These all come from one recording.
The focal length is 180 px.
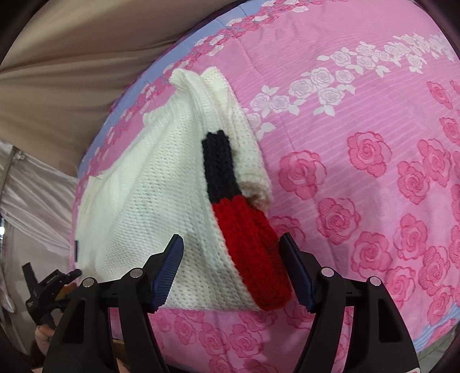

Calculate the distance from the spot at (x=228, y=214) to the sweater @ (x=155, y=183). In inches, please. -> 3.5
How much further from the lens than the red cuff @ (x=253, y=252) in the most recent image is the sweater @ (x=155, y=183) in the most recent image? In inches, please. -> 2.3
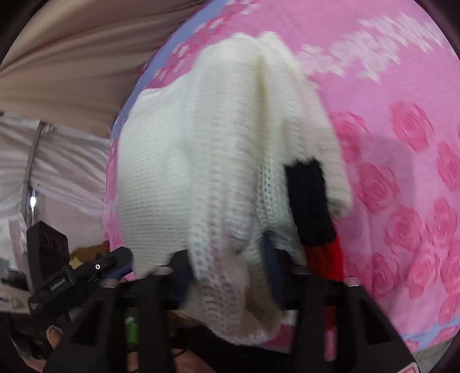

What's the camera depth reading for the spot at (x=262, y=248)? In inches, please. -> 3.9
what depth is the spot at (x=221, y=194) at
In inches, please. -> 3.7
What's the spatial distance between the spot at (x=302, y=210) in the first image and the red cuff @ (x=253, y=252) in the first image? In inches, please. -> 2.0
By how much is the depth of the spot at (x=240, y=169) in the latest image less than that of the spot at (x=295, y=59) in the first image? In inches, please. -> 2.4
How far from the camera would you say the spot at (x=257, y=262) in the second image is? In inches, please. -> 4.0
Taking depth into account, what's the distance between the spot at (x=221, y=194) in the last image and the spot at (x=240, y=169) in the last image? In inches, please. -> 0.7
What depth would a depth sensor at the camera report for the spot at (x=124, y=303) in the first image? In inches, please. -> 2.0
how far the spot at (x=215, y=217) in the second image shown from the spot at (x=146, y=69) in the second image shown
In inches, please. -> 24.9
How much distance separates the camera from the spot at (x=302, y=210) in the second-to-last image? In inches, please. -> 4.8
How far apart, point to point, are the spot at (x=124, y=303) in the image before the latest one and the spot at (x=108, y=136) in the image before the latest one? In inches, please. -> 22.7
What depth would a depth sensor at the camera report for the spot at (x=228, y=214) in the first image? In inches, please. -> 4.2
